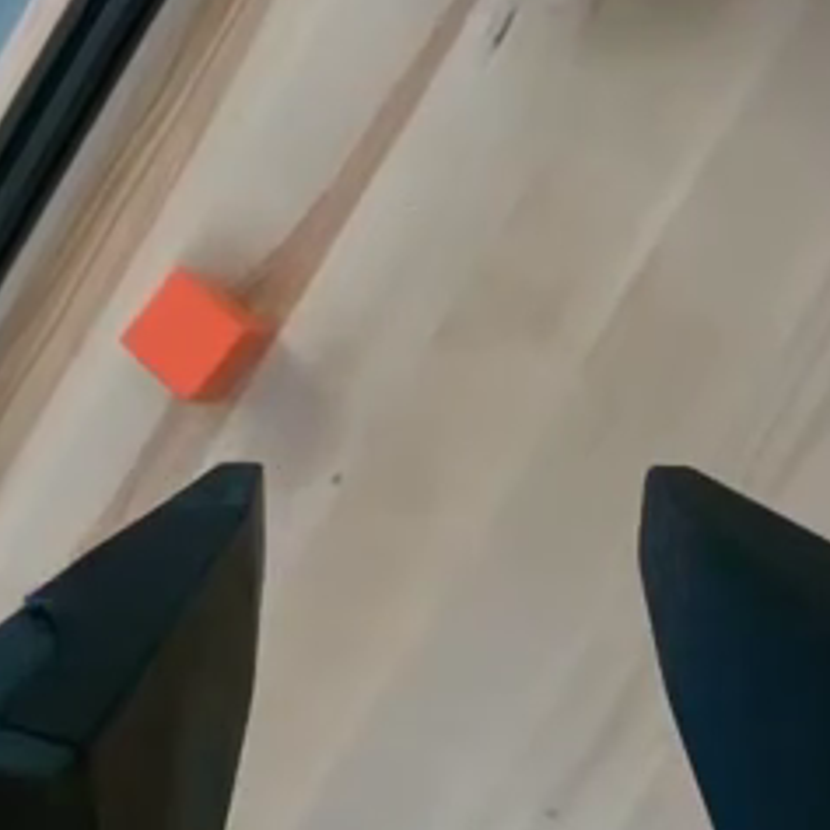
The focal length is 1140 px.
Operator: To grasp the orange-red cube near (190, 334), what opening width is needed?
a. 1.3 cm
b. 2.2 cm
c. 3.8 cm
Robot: c.
